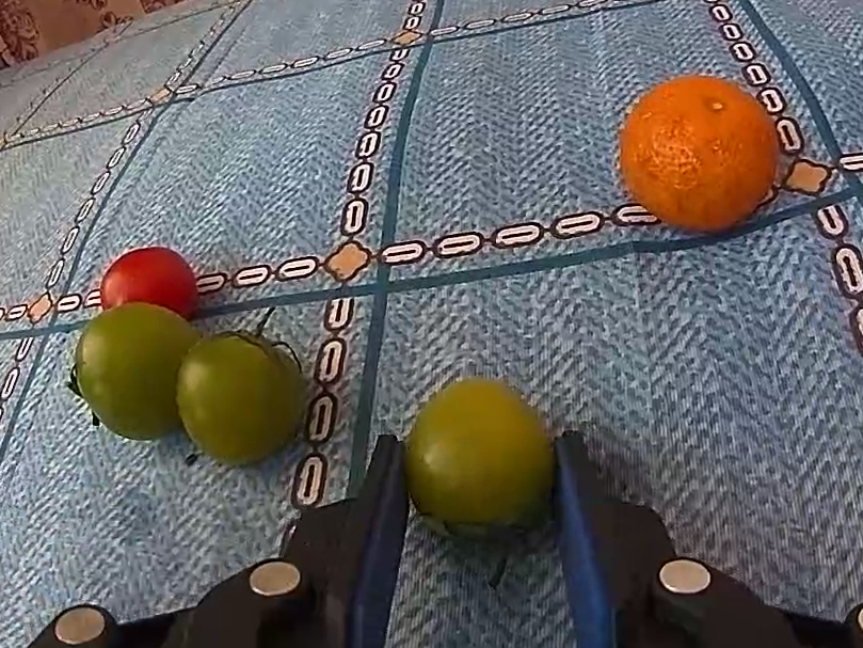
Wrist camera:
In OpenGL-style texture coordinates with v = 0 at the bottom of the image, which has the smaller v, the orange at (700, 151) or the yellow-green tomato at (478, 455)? The yellow-green tomato
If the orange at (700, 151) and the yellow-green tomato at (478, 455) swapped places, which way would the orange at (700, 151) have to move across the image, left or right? Left
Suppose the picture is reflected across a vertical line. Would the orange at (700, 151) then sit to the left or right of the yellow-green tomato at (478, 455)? Left
